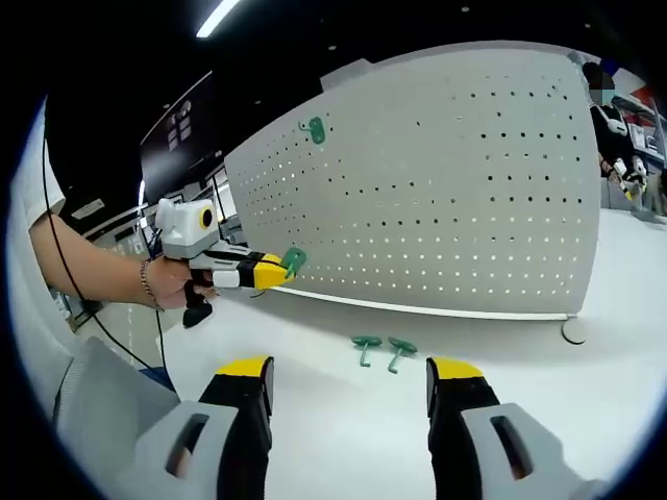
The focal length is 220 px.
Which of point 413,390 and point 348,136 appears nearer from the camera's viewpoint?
point 413,390

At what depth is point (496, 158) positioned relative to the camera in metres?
0.196

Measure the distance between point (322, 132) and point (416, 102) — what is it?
0.151 m

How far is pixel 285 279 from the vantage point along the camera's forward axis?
0.826 feet

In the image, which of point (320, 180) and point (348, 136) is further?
point (320, 180)

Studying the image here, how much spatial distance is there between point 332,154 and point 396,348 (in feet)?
0.982

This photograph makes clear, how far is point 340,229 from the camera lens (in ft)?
1.197

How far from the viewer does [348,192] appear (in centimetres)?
32.6

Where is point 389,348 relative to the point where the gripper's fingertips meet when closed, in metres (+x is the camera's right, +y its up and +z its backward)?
(0.049, -0.076, -0.161)

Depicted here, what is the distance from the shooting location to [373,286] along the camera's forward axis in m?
0.377

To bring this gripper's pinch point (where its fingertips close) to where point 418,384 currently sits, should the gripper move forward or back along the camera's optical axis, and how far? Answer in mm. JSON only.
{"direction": "forward", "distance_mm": 89}

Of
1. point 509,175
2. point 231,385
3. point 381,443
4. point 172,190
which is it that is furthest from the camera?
point 172,190

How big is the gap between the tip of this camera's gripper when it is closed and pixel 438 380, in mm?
64

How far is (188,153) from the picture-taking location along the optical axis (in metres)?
0.585

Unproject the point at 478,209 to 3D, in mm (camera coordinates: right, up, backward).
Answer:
(164, 57, -234)

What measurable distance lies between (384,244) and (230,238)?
3425 mm

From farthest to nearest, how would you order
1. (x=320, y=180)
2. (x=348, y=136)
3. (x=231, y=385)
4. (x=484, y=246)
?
(x=320, y=180) → (x=348, y=136) → (x=484, y=246) → (x=231, y=385)

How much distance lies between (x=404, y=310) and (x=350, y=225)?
17.0 centimetres

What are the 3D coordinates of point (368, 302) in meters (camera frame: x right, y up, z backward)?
(0.041, -0.086, -0.399)

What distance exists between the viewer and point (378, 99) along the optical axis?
0.780 feet

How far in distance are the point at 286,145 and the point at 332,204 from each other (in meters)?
0.143

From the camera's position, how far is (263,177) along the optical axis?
413 mm

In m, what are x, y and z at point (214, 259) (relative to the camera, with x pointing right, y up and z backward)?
(-0.163, -0.005, -0.237)

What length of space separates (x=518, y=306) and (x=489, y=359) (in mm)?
98

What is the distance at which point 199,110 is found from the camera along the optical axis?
511 millimetres

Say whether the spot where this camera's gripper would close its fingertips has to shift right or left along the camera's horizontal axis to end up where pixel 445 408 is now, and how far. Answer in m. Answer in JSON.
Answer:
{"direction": "right", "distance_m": 0.020}

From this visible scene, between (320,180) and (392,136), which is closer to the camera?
(392,136)
